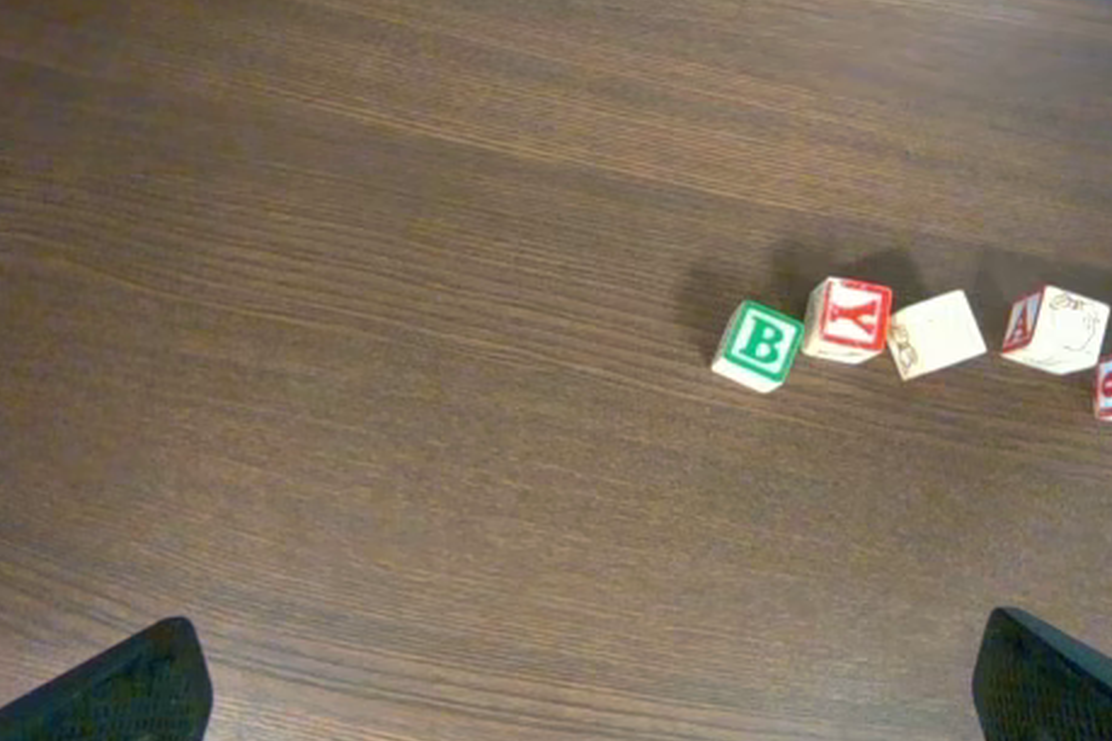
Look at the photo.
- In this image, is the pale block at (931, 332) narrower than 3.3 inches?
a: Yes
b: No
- a
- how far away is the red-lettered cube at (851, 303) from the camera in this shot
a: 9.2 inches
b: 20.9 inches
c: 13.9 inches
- c
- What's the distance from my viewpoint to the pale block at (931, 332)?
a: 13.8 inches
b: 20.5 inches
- a
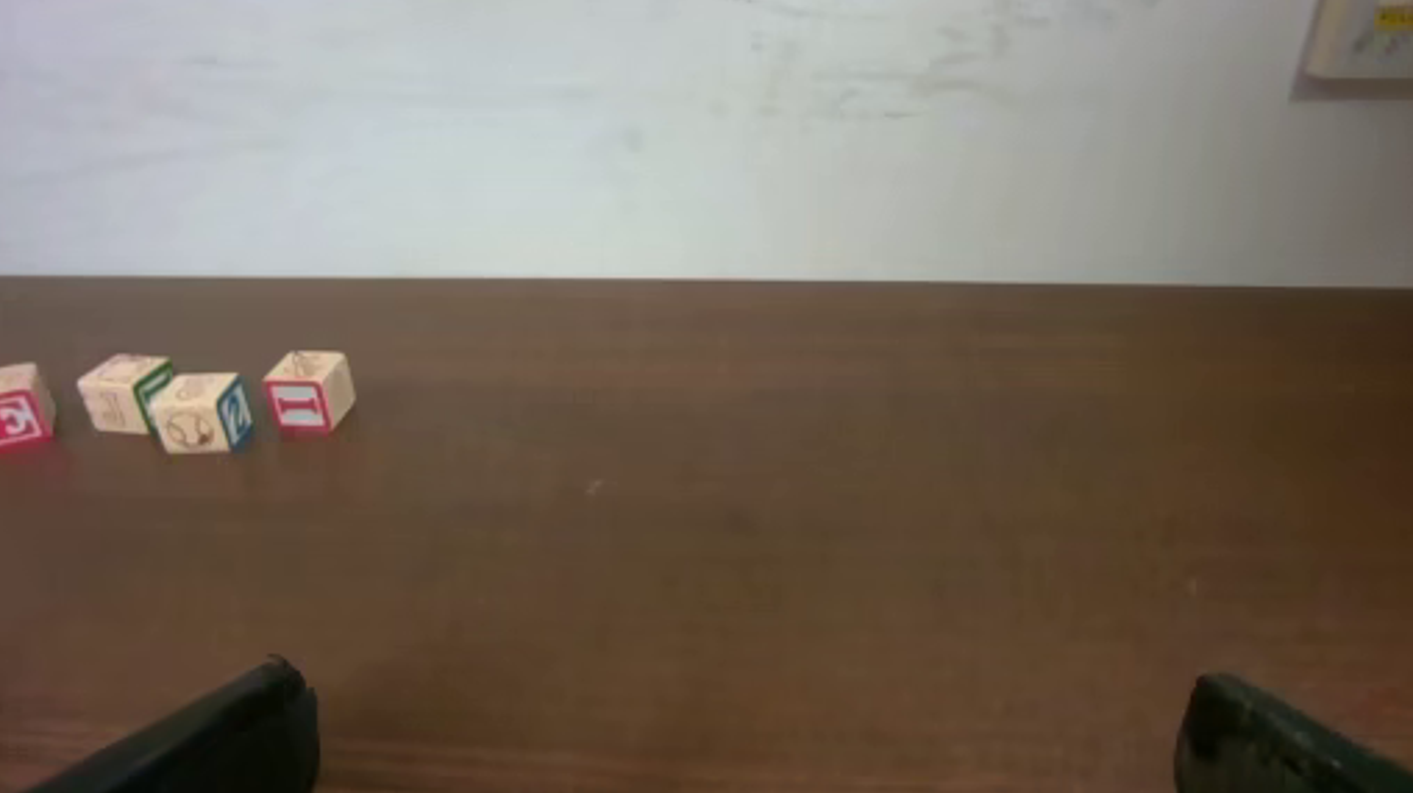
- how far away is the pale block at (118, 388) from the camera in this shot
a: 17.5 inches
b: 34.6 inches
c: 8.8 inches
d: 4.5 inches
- a
